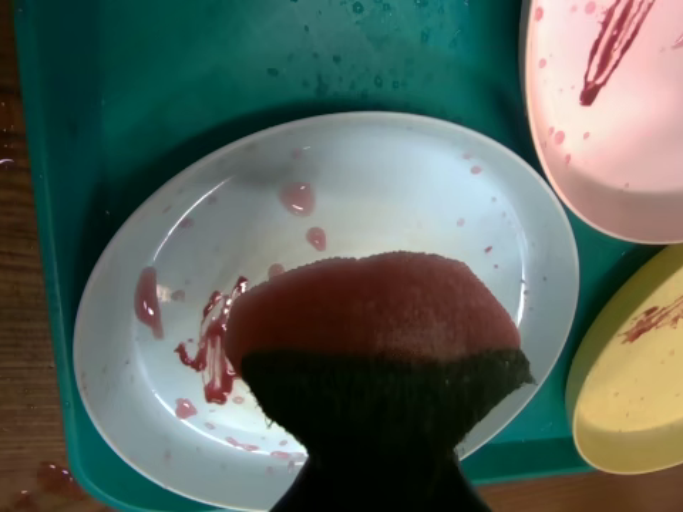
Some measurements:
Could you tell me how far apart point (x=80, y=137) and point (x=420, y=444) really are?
121mm

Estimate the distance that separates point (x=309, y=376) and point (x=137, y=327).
116mm

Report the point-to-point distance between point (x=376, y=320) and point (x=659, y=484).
390mm

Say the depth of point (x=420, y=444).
64mm

